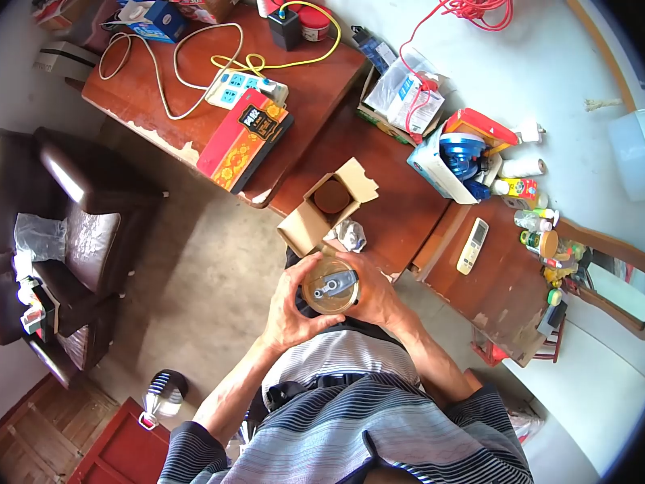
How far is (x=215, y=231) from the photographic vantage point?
1.279m

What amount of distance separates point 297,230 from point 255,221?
0.799 metres

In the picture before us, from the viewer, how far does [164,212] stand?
3.986 feet

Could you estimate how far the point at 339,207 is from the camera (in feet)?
2.147

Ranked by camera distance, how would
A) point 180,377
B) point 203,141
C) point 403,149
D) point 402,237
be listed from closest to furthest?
point 203,141 < point 403,149 < point 402,237 < point 180,377

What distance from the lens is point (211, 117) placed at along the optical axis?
51.2 centimetres

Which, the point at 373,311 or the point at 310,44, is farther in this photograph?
the point at 310,44

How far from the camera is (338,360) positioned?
0.400 metres

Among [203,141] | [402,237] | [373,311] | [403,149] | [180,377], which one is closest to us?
[373,311]

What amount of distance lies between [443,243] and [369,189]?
0.299 meters

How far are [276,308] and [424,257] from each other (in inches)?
21.38

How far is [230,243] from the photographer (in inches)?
50.88

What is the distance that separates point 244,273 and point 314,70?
1.088 metres

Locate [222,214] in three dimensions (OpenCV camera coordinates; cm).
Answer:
(-54.0, -15.4, 127.3)

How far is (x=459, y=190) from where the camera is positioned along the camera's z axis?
0.553 metres

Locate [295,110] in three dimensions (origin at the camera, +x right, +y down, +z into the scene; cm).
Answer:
(-5.9, -31.8, 53.9)

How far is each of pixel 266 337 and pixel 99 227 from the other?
39.62 inches

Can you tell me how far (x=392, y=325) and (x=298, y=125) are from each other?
480 mm

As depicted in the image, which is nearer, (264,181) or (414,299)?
(264,181)

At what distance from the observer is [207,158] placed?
488 millimetres

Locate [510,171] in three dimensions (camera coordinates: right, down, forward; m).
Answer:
(0.519, -0.190, 0.515)

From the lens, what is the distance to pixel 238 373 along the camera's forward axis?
1.148 feet

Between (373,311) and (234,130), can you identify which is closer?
(373,311)
